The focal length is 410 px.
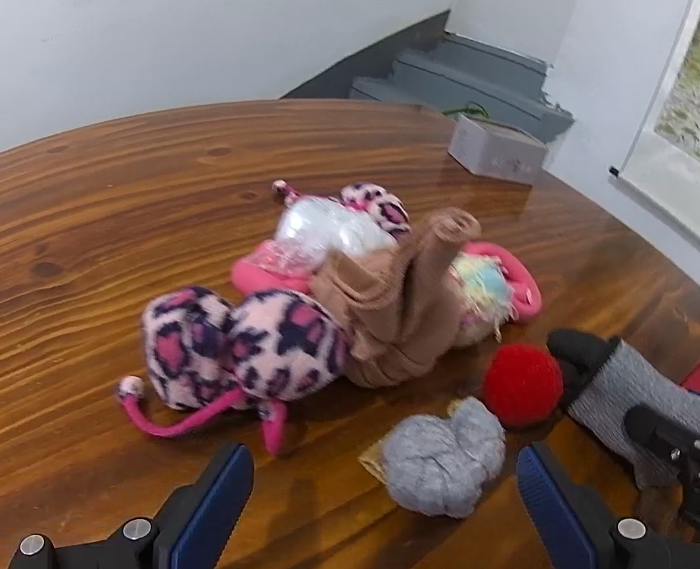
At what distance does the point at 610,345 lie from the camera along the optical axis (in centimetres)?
17.4

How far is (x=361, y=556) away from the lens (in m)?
0.13

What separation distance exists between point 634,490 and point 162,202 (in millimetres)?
382

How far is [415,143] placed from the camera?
1.719ft

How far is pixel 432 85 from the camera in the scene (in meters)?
1.66

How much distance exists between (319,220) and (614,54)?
1.52 metres

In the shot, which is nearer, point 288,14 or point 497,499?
point 497,499

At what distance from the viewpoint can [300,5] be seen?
4.767 feet

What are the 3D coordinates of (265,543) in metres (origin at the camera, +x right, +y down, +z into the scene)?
(-0.034, 0.094, 0.125)

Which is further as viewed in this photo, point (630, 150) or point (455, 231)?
point (630, 150)

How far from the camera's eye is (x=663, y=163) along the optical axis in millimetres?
1006

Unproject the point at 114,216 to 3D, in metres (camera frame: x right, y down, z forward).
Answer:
(-0.186, -0.059, 0.280)

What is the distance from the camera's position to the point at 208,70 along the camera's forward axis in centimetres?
146.7

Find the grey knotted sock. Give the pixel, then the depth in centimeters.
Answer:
(440, 462), 12.8 centimeters

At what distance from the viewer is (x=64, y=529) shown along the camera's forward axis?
0.355 ft

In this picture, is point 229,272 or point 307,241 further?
point 229,272

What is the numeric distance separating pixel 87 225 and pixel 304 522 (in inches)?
10.57

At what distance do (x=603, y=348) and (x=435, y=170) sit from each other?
323mm
